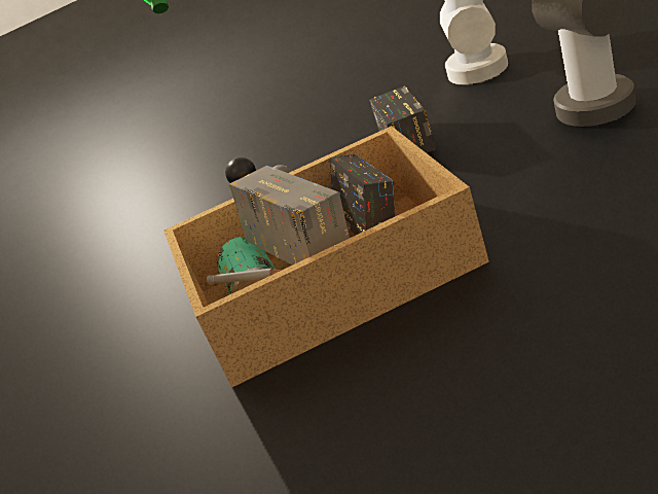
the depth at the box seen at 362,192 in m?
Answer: It's about 1.11 m away.
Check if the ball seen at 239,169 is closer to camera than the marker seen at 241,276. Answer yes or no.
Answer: No.
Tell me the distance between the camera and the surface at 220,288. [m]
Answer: Depth: 1.28 m.
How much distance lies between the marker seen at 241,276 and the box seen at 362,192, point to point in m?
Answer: Roughly 0.20 m in a straight line.
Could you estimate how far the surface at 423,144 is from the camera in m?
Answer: 1.43 m or so.
